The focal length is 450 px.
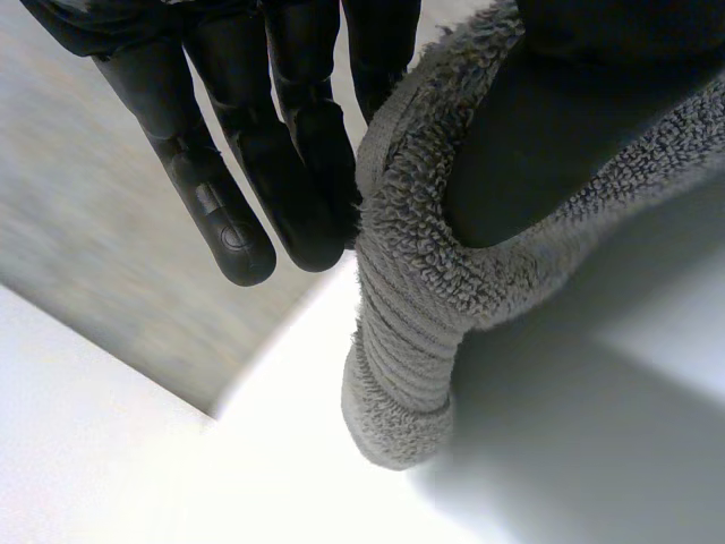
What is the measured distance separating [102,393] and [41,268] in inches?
8.00

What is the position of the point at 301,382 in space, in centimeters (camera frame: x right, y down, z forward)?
(-6.6, 11.4, 47.7)

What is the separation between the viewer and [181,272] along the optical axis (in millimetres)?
645

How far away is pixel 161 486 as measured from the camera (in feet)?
1.614

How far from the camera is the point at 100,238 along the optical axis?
61.2 centimetres

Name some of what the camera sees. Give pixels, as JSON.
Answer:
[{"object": "towel", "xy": [420, 340]}]

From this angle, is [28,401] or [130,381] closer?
[28,401]

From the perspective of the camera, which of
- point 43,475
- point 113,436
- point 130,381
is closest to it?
point 43,475

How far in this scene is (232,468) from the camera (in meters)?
0.471

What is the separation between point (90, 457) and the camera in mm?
463

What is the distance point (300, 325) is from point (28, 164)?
412 millimetres

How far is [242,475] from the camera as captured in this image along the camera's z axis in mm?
436

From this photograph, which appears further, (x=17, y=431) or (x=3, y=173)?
(x=3, y=173)

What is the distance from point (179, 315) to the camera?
65.9 cm

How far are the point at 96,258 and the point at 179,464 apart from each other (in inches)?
11.96

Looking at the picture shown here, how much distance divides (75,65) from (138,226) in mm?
213

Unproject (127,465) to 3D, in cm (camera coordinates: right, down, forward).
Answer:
(-25.9, 20.8, 48.4)

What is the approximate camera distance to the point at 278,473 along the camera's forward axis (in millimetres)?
380
